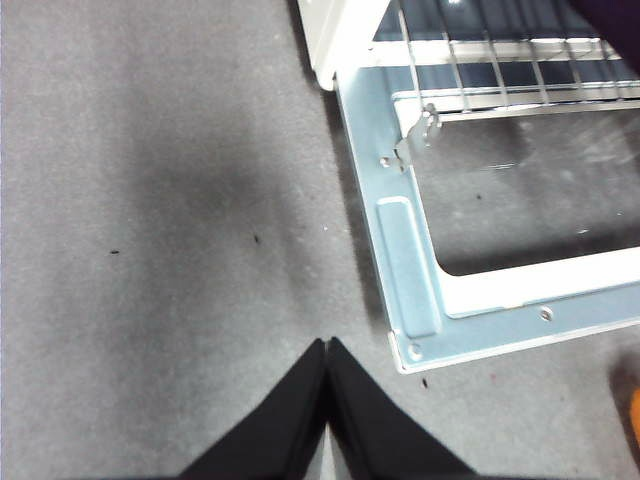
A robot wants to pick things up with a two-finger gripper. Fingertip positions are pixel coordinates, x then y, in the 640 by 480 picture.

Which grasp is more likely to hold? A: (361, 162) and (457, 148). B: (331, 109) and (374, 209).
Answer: A

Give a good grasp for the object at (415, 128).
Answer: [[368, 154], [447, 142]]

